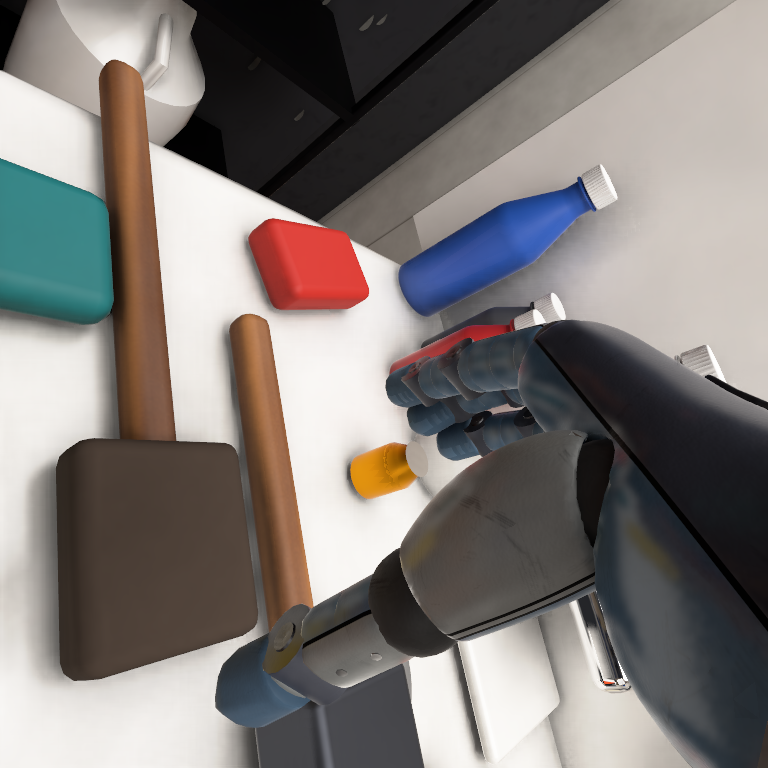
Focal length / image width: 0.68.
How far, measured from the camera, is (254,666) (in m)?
0.106

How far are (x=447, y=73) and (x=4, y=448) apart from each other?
5.135 feet

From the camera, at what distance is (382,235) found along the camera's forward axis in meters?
1.750

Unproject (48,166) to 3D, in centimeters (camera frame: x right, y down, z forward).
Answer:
(-17.2, -11.2, 27.3)

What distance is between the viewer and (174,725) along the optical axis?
225 millimetres

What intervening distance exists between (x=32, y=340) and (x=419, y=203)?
5.107 feet

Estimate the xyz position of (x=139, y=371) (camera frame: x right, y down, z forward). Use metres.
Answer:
(-0.114, -0.006, 0.248)

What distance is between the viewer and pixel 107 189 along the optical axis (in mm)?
285

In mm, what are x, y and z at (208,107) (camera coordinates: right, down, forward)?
(-418, -659, 1266)

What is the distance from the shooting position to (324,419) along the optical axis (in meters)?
0.366

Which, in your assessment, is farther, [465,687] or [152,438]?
[465,687]

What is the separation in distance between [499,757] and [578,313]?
34.8 cm

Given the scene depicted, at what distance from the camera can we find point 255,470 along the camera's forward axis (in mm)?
290

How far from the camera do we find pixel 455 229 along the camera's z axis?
22.33 inches

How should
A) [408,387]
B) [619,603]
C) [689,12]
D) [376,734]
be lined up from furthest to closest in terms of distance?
[689,12]
[376,734]
[408,387]
[619,603]

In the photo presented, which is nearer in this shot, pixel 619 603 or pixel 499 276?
pixel 619 603

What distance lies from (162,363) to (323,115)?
129.4cm

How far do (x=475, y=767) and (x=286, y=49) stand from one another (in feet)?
3.318

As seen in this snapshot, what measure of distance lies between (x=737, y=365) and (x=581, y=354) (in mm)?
374

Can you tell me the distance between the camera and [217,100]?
4.112 ft

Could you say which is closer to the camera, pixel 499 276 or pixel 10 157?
pixel 10 157

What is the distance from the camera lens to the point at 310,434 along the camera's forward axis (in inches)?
13.80

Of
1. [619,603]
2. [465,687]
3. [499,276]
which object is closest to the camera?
[619,603]
